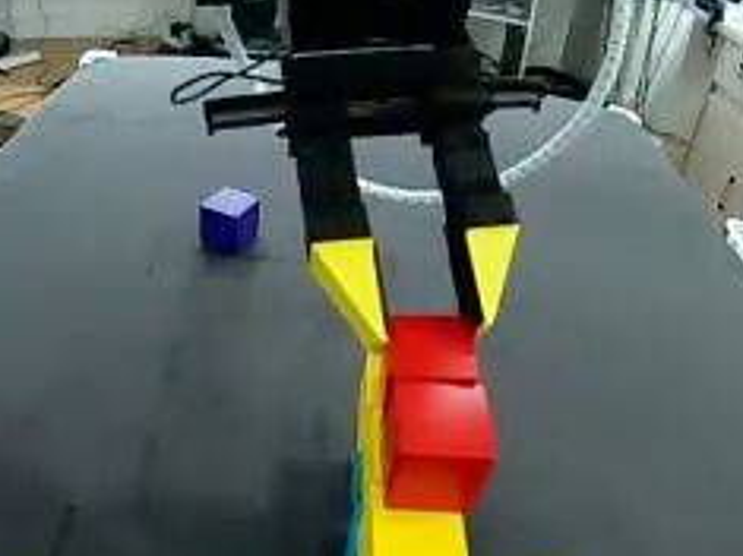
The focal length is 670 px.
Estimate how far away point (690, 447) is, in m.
0.347
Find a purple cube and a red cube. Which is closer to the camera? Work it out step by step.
Purple cube: pixel (229, 213), depth ~ 43.9 cm
Red cube: pixel (441, 424), depth ~ 20.0 cm
Depths: 20.0 < 43.9
Closer: red cube
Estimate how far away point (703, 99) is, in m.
1.940
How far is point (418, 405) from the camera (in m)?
0.205
